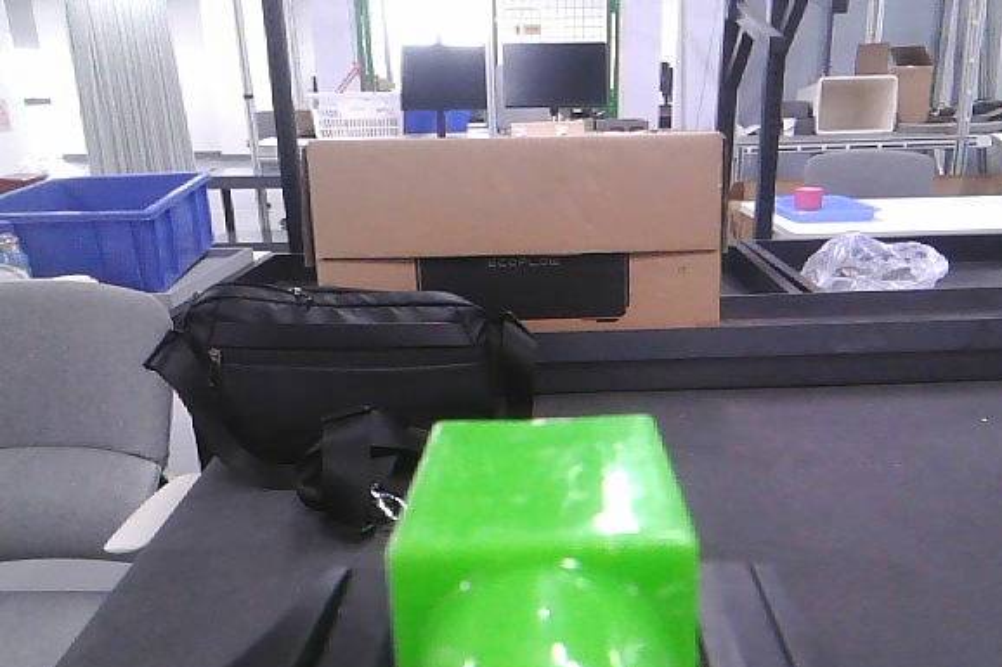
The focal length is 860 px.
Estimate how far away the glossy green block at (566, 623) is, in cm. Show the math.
Physical span ≈ 3.0 cm
Edges: (394, 625), (696, 623)
Apparent span = √((696 - 394)² + (625 - 623)²) = 302 px
Distance from the camera = focal length · physical span / apparent span = 860 · 3.0 / 302 = 8.5 cm
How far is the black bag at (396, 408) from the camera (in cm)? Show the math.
Physical span ≈ 31.6 cm
Edges: (183, 399), (529, 414)
Apparent span = √((529 - 183)² + (414 - 399)²) = 346 px
Distance from the camera = focal length · physical span / apparent span = 860 · 31.6 / 346 = 78.5 cm
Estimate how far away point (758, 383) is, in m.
0.972
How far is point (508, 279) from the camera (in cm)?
93.5
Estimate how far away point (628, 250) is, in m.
0.933
